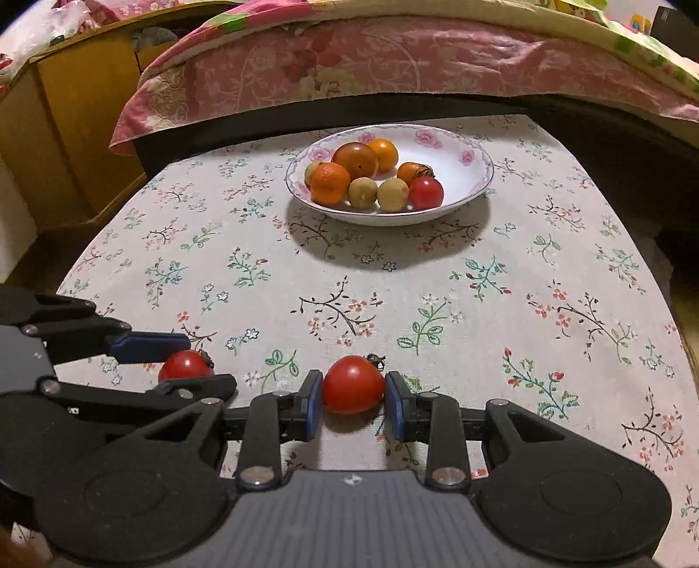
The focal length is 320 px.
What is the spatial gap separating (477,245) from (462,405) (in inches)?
5.01

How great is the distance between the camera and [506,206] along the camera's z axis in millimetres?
260

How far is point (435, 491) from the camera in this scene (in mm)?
55

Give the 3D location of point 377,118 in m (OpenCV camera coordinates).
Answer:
(0.035, -0.243, 0.381)

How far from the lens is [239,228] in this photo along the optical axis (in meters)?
0.284

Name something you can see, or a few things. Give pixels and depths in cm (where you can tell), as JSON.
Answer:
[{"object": "plate", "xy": [459, 175], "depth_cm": 27.7}, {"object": "yellow wooden cabinet", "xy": [66, 109]}, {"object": "pink floral quilt", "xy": [350, 66], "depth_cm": 33.6}]

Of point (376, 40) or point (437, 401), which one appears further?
point (376, 40)

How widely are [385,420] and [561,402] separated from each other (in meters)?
0.100

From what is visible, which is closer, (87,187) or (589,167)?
(589,167)

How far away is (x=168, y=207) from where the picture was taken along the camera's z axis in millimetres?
333

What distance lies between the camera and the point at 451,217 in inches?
10.06

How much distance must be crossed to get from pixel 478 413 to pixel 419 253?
0.521ft

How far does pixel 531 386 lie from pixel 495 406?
0.094 m

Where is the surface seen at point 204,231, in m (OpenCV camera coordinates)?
(-0.141, -0.069, 0.288)

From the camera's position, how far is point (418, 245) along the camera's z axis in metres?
0.238

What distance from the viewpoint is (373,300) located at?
0.694 feet

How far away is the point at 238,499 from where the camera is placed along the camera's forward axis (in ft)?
0.164
